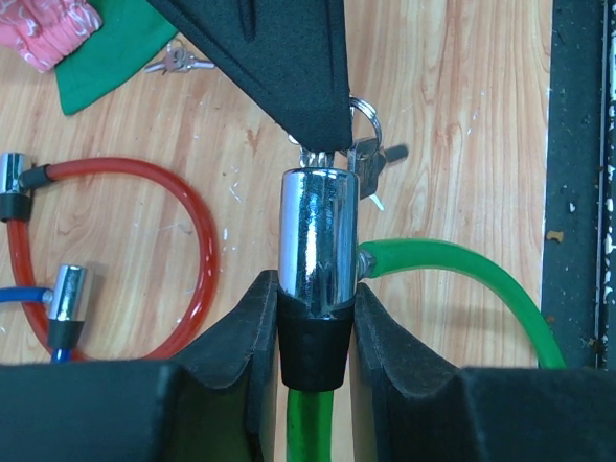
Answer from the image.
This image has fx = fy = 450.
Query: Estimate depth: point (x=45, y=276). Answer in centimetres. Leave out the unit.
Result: 38.4
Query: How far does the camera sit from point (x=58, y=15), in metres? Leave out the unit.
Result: 0.407
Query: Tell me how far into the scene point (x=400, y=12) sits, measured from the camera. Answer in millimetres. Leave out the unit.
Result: 327
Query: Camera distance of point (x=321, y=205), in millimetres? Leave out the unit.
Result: 115
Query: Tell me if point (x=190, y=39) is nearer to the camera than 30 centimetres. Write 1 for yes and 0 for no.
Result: 1
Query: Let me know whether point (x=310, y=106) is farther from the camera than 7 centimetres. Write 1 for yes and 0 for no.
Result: 1
